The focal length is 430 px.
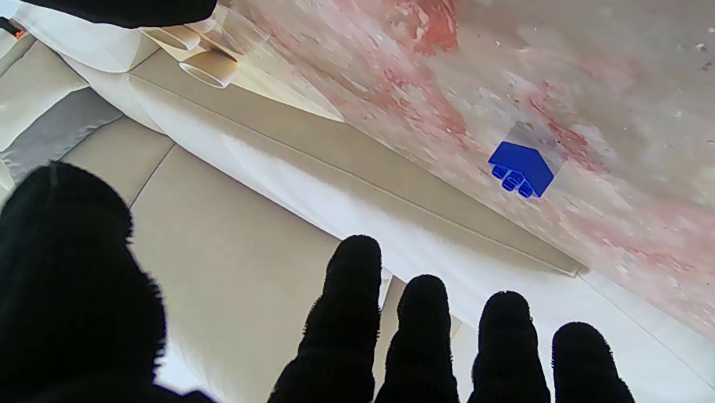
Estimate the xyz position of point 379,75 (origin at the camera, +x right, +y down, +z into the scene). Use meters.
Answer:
(0.018, -0.098, 0.331)

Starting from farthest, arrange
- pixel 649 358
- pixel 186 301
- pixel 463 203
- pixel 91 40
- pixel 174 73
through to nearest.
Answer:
pixel 91 40 > pixel 174 73 > pixel 186 301 > pixel 463 203 > pixel 649 358

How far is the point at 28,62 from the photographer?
845mm

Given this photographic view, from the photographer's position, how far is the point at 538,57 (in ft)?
0.60

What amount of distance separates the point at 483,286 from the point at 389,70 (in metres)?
0.27

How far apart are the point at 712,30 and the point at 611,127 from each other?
75 mm

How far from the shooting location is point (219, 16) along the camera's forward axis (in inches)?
19.73

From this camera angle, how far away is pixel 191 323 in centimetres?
53.6

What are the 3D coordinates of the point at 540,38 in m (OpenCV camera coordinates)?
(0.077, -0.069, 0.172)

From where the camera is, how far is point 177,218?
599mm

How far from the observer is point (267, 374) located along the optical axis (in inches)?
19.45

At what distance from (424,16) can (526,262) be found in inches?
12.01

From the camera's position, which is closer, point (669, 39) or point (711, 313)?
point (669, 39)

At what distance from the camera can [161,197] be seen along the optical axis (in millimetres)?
622

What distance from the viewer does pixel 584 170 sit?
24.3 centimetres

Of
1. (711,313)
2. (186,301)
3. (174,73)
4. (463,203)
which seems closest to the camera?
(711,313)

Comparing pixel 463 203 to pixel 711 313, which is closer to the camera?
pixel 711 313

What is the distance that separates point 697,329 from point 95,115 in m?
0.85

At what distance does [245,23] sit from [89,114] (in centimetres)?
42.2

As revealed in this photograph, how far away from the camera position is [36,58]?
844 millimetres

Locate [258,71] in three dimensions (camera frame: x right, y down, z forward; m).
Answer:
(-0.137, -0.184, 0.612)

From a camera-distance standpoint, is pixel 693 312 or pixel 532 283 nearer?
pixel 693 312

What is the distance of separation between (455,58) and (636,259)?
0.691 feet
